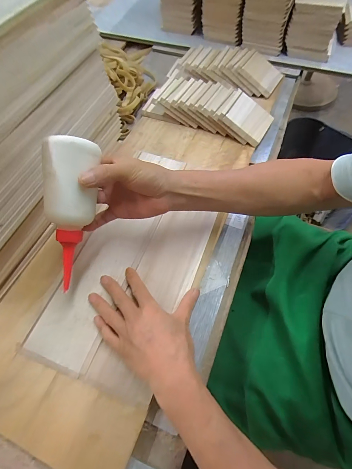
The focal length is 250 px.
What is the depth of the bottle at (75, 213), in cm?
28.3
